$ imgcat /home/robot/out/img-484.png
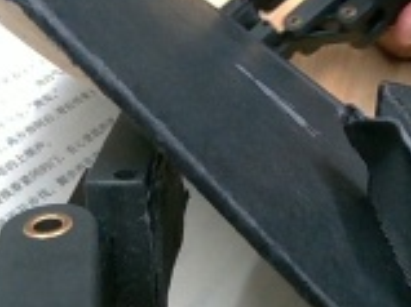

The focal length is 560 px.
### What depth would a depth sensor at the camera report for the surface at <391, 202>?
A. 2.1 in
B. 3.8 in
B

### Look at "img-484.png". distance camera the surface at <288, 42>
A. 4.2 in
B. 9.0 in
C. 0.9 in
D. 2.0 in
B

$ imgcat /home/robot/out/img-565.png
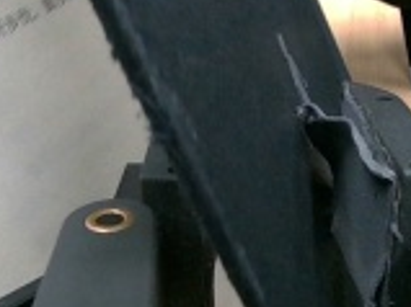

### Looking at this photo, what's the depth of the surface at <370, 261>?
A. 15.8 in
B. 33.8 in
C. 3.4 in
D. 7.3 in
C

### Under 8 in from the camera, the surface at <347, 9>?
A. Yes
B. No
B

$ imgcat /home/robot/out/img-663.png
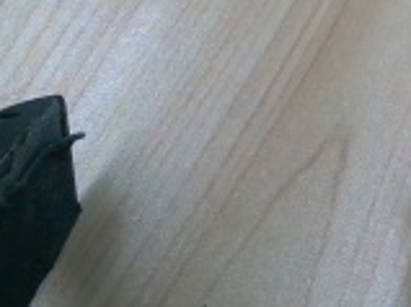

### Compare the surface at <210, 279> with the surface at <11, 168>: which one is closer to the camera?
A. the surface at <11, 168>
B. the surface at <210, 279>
A

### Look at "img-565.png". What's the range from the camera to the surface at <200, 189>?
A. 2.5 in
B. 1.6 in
A

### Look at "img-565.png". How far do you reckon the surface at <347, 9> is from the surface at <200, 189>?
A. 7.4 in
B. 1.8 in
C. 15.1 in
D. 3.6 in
C

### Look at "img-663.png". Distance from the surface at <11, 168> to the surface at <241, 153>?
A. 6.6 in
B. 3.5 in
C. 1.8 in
C

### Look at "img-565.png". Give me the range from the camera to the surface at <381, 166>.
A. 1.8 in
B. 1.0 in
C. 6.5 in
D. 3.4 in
D

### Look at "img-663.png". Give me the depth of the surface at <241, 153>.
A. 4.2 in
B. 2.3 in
A

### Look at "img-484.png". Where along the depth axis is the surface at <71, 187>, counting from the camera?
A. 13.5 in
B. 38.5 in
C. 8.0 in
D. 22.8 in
C

